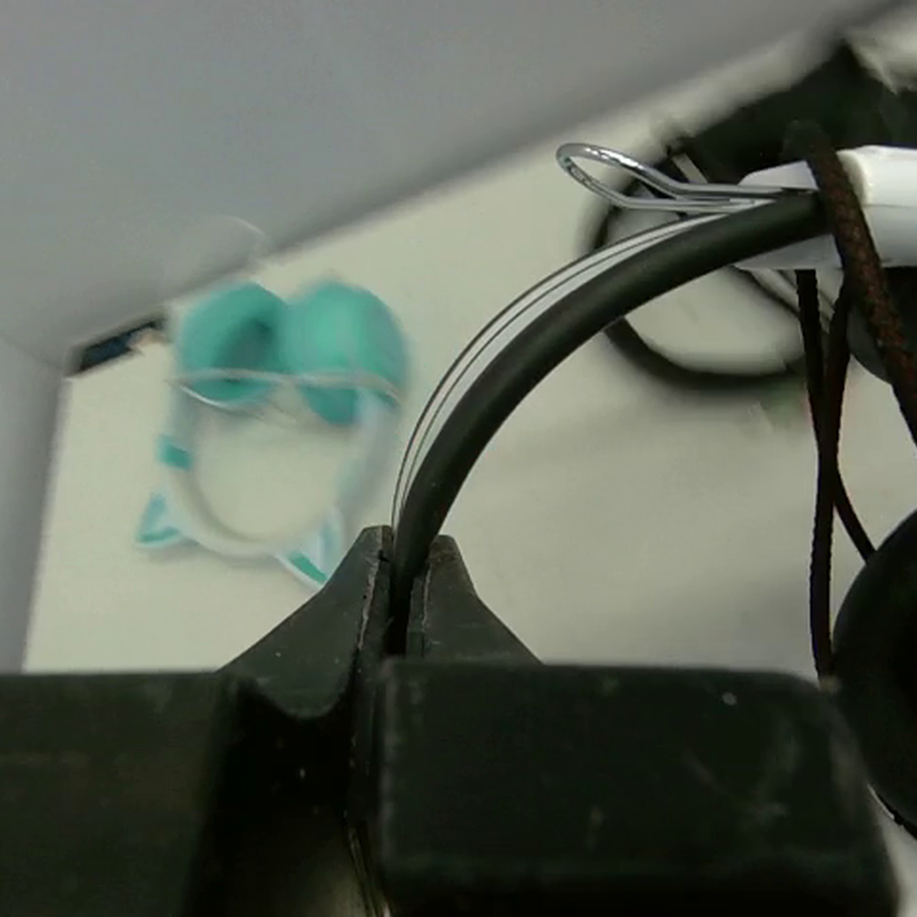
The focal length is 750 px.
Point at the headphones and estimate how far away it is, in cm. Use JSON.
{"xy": [253, 348], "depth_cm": 50.3}
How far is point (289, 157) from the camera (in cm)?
52.2
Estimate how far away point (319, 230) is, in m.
0.587
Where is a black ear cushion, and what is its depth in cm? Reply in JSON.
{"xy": [906, 635], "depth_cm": 16.7}
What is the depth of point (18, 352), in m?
0.654
